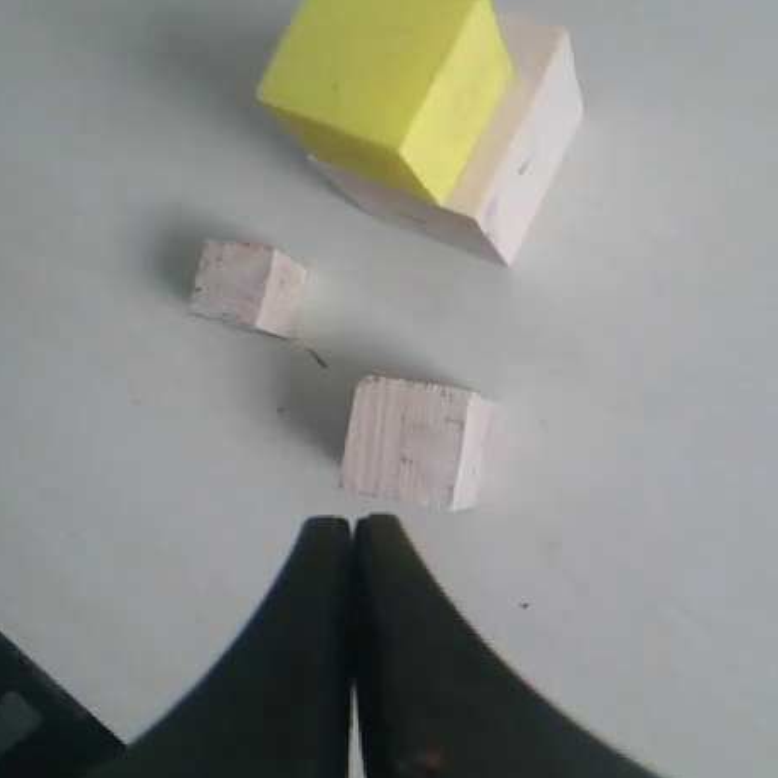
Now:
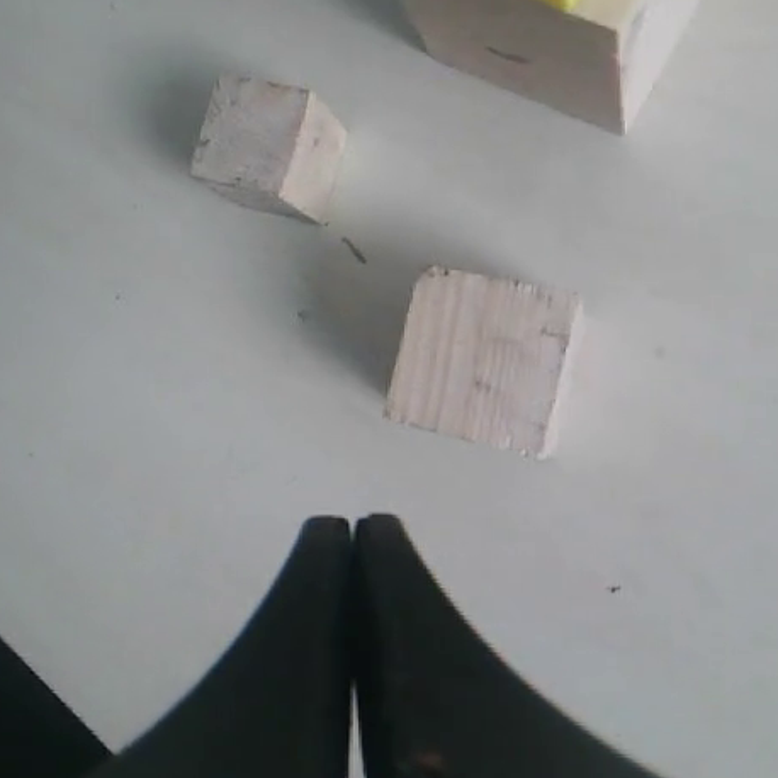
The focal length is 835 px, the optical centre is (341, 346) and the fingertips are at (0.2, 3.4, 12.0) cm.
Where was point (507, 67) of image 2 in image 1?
[417, 225]
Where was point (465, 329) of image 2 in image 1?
[393, 419]
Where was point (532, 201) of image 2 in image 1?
[447, 317]
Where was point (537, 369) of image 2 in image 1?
[445, 446]
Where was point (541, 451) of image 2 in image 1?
[451, 505]
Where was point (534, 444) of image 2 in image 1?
[446, 501]
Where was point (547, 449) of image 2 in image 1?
[457, 504]
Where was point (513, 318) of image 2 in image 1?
[426, 410]
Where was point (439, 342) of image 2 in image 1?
[374, 430]
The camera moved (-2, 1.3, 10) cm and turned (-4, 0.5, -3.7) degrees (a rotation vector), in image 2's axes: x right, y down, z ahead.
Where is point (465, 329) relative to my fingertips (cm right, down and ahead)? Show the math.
In image 1: (393, 419)
Lens distortion: small
Corrected for the turn = (393, 419) rotated by (4, -0.5, 3.7) degrees = (383, 363)
Disparity in x = 383 − 465 = -82 px
Pixels from centre = 383 − 341 = 42 px
Depth = (focal length × move right − pixels from centre × move ahead) / disparity = (835 × (-2) − 42 × 10) / (-82) = (-1670 − 420) / (-82) = -2090 / (-82) = 25.5 cm
Right of the camera = (x − centre x) × depth / focal length = (465 − 341) × 25.5 / 835 = 3.8 cm
Down from the camera = (y − centre y) × depth / focal length = (329 − 346) × 25.5 / 835 = -0.5 cm
Offset = (right, down, depth) − fingertips = (3.8, -0.5, 25.5) − (0.2, 3.4, 12.0) = (3.6, -3.9, 13.5) cm
Between the fingers? no
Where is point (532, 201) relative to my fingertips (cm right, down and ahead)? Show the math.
In image 1: (447, 317)
Lens distortion: small
Corrected for the turn = (447, 317) rotated by (4, -0.5, 3.7) degrees = (444, 265)
Disparity in x = 444 − 532 = -88 px
Pixels from centre = 444 − 341 = 103 px
Depth = (focal length × move right − pixels from centre × move ahead) / disparity = (835 × (-2) − 103 × 10) / (-88) = (-1670 − 1030) / (-88) = -2700 / (-88) = 30.7 cm
Right of the camera = (x − centre x) × depth / focal length = (532 − 341) × 30.7 / 835 = 7.0 cm
Down from the camera = (y − centre y) × depth / focal length = (201 − 346) × 30.7 / 835 = -5.3 cm
Offset = (right, down, depth) − fingertips = (7.0, -5.3, 30.7) − (0.2, 3.4, 12.0) = (6.8, -8.7, 18.7) cm
Between the fingers? no
